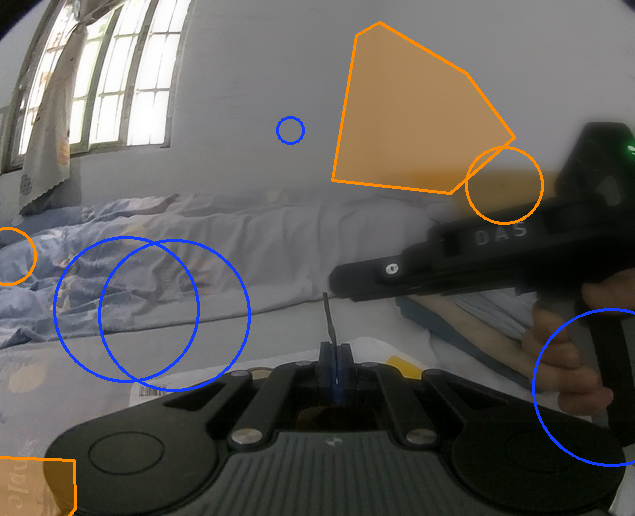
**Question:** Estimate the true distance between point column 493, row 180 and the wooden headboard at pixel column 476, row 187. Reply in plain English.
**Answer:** A straight line from point column 493, row 180 to the wooden headboard at pixel column 476, row 187 would be 0.09 m long.

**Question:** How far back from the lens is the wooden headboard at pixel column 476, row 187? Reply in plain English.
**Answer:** Measured from the camera, the wooden headboard at pixel column 476, row 187 is 1.10 m away.

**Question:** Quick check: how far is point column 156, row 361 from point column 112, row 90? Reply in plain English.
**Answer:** As the crow flies, point column 156, row 361 to point column 112, row 90 is 1.46 m.

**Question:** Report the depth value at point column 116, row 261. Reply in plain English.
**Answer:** The estimated depth of point column 116, row 261 from the camera is 0.64 m.

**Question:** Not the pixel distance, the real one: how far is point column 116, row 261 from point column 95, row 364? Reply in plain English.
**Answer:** A string stretched from point column 116, row 261 to point column 95, row 364 would measure 0.42 m.

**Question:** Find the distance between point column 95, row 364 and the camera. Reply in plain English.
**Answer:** In this image, the depth of point column 95, row 364 is roughly 0.33 m.

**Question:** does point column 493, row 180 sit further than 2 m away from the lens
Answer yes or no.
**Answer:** no

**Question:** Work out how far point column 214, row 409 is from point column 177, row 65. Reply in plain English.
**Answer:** Measured point to point, point column 214, row 409 and point column 177, row 65 are 1.61 m apart.

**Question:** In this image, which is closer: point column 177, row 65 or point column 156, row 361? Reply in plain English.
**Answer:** The nearer to the camera, of point column 177, row 65 and point column 156, row 361, is point column 156, row 361.

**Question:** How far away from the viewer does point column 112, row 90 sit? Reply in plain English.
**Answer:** Relative to the camera, point column 112, row 90 sits at a depth of 0.93 m.

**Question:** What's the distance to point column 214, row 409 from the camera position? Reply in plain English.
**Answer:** Seen from the camera, point column 214, row 409 lies at a depth of 0.07 m.

